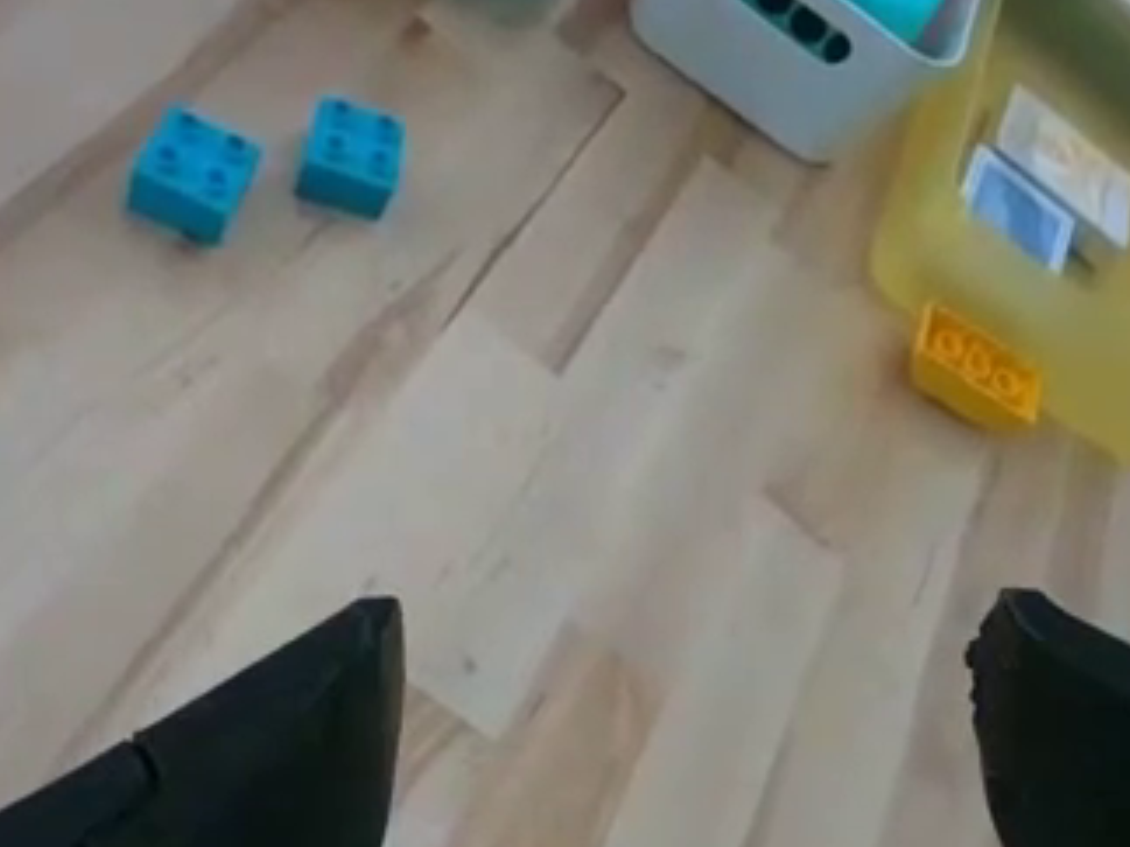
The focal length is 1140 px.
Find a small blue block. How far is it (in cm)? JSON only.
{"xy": [351, 152], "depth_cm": 39.3}
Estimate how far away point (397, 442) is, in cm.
37.5
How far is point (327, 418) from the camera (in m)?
0.37
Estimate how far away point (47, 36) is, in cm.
38.3
